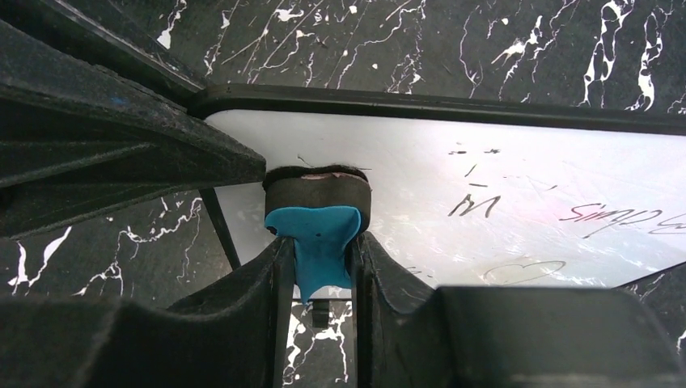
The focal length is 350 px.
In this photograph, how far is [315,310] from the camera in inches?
11.63

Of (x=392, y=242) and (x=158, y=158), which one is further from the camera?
(x=392, y=242)

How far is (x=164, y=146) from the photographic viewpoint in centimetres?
9.4

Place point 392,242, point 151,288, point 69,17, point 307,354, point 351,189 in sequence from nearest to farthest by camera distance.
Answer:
point 69,17 < point 351,189 < point 392,242 < point 151,288 < point 307,354

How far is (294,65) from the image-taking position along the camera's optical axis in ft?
0.92

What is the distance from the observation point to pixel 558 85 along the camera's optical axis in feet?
1.04

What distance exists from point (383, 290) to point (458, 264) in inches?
5.54

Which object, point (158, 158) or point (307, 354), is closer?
point (158, 158)

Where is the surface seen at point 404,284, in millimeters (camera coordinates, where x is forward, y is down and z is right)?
(87, 21, 15)

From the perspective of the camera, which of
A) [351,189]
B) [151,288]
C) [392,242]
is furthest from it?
[151,288]

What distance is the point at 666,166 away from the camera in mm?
132

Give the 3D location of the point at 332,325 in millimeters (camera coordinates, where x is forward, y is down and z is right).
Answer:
(300, 110, -9)

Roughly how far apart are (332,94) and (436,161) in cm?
4.5

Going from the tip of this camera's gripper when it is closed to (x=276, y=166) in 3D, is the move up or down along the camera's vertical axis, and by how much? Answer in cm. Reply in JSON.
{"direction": "up", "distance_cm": 2.8}

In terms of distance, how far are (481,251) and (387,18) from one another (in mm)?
206

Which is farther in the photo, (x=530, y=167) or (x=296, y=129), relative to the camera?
(x=530, y=167)

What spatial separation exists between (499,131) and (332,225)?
0.06 metres

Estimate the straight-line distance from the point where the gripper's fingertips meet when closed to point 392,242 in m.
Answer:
0.04

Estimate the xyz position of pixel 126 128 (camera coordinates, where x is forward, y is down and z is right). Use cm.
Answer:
(8.2, -1.6, -5.1)

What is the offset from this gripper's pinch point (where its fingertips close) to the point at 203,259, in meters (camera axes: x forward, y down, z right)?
(0.131, 0.033, -0.104)

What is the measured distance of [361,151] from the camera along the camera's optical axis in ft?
0.37

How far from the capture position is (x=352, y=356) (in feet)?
1.00

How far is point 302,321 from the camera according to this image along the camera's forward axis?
0.30 m

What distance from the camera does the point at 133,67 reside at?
87 mm

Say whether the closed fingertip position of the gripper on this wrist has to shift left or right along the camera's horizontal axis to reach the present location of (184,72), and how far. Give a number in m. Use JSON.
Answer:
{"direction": "left", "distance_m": 0.036}

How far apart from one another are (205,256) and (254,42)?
17.4cm
